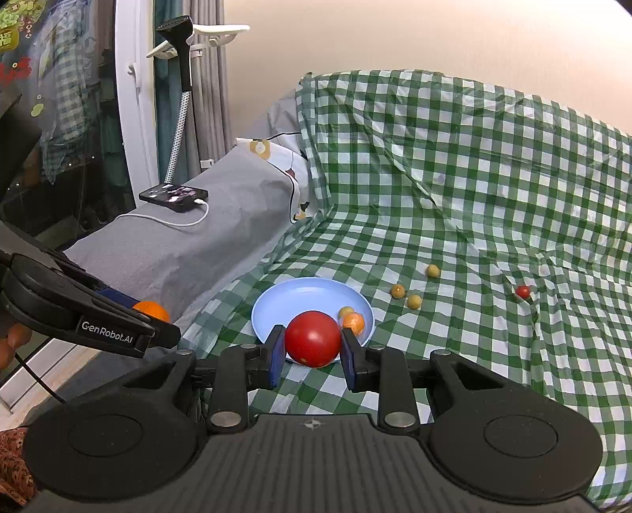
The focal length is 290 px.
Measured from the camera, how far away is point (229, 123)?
1.119 metres

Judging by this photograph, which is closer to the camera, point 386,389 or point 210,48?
point 386,389

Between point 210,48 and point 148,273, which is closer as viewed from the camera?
point 148,273

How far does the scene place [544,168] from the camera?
0.576 m

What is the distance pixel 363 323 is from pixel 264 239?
1.126 ft

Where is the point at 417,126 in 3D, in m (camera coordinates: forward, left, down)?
(0.689, -0.273, -0.363)

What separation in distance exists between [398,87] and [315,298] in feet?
1.971

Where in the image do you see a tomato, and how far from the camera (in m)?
[313, 338], 0.129 m

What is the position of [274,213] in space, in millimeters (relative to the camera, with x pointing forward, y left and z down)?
(707, 96, -123)

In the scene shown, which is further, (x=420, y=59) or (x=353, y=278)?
(x=420, y=59)

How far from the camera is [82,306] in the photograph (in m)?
0.097

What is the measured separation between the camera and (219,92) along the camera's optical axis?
1014mm

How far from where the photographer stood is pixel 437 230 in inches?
27.68

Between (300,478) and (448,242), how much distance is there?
28.63 inches

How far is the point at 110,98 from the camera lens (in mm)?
1050

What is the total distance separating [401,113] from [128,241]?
70.5 cm

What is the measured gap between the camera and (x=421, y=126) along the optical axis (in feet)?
2.248

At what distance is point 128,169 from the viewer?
1.022 m
